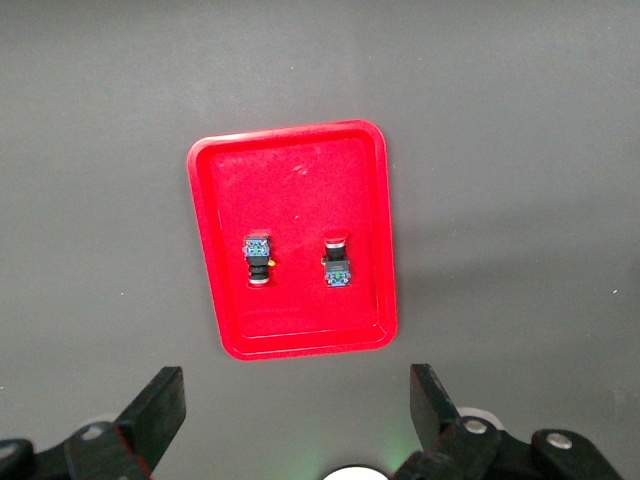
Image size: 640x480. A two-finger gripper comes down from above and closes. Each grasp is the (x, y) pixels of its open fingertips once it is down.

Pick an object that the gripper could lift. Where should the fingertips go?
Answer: [[316, 262], [354, 257]]

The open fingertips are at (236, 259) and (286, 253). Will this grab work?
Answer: Yes

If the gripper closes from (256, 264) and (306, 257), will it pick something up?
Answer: No

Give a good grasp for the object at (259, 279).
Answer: [[242, 260], [281, 255]]

